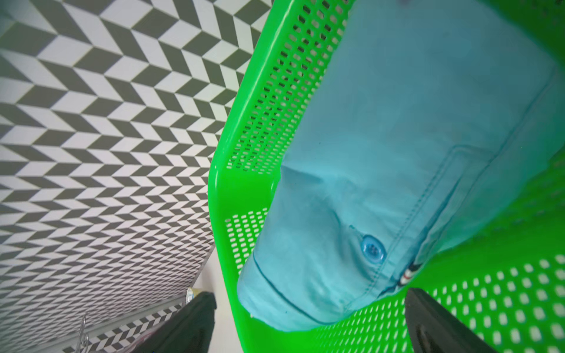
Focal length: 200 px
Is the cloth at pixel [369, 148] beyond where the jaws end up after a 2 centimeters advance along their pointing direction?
yes
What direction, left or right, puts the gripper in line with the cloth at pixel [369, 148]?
right
